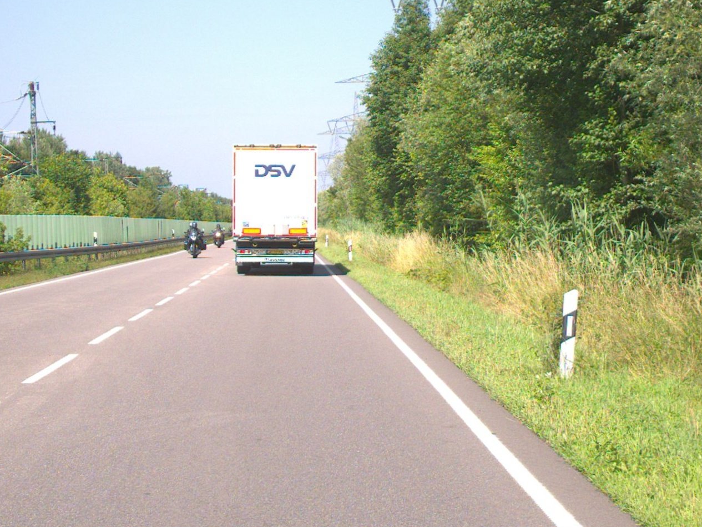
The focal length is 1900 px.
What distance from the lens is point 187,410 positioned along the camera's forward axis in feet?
50.4

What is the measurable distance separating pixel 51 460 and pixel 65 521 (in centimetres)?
259

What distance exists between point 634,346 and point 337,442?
7.75 metres

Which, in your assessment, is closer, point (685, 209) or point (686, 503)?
point (686, 503)

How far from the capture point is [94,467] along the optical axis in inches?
464

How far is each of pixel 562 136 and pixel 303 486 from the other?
105 ft

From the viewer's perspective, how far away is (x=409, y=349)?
23.1 meters

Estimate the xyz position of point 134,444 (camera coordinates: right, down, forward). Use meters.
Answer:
(-1.48, 1.23, 12.99)

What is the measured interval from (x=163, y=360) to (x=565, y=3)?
15599 millimetres

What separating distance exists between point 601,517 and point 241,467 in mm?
2813

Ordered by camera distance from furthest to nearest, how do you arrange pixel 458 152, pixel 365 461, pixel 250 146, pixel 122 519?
pixel 458 152, pixel 250 146, pixel 365 461, pixel 122 519

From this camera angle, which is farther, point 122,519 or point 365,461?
point 365,461

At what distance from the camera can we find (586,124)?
38.0 metres

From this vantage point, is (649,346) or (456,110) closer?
(649,346)

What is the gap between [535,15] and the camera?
34.5m

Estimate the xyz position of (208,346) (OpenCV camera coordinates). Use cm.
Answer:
(-175, 101, 2333)

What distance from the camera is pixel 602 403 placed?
14.3 m

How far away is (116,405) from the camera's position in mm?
15807

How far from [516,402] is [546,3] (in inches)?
769

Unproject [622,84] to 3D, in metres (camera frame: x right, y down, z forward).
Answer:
(4.93, -3.22, 34.50)

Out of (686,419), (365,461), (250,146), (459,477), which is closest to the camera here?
(459,477)

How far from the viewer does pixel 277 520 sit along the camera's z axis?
984cm

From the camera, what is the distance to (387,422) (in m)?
14.6
